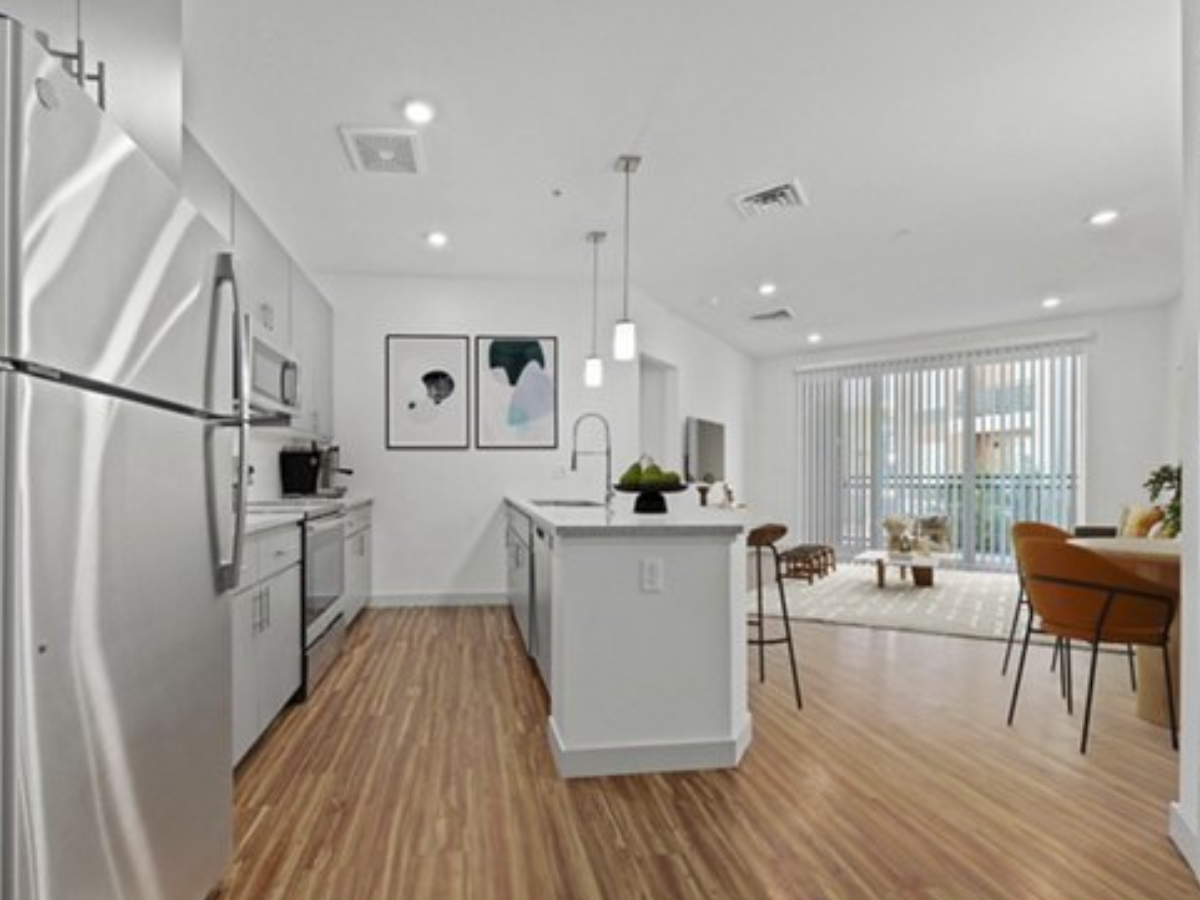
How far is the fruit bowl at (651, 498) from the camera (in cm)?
302.9
